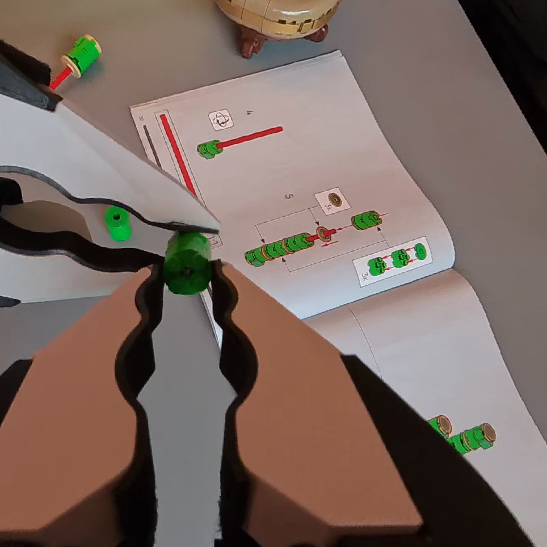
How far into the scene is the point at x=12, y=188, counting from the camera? The camera is separated from the point at x=12, y=188 by 0.163 meters.
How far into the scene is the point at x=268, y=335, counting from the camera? The camera is separated from the point at x=268, y=335 by 0.101 meters.
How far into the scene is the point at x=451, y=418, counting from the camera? The camera is separated from the point at x=451, y=418 by 0.314 meters.
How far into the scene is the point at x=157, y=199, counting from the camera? The camera is separated from the point at x=157, y=199 by 0.145 meters.
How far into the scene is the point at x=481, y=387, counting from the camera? The camera is separated from the point at x=481, y=387 by 0.325 meters.
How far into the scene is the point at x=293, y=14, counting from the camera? The camera is separated from the point at x=293, y=14 by 0.335 meters.
